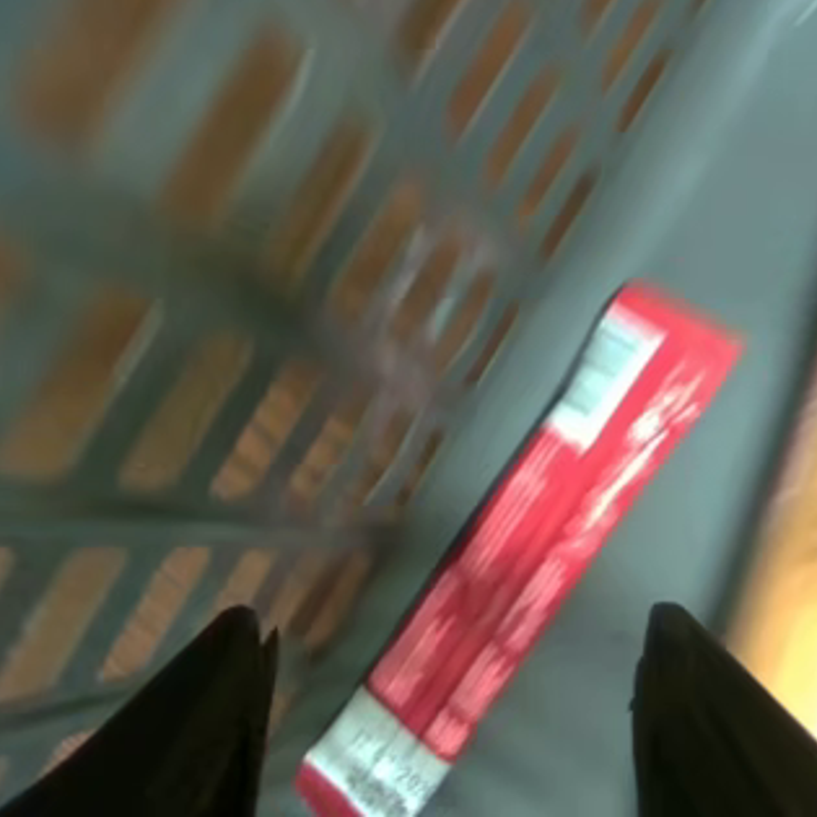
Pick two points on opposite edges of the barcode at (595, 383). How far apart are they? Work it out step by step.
Real size ≈ 3.5 cm
Opposite edges: (563, 434), (637, 321)
Size in pixels = sqrt((637 - 563)^2 + (434 - 321)^2) = 135 px
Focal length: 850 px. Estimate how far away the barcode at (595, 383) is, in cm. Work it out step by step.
Depth = focal length * real size / size in pixels = 850 * 3.5 / 135 = 22.0 cm
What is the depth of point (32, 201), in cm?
9.1
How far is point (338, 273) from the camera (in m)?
0.148
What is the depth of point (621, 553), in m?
0.215
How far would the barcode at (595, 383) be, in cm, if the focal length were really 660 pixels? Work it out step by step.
Depth = focal length * real size / size in pixels = 660 * 3.5 / 135 = 17.1 cm
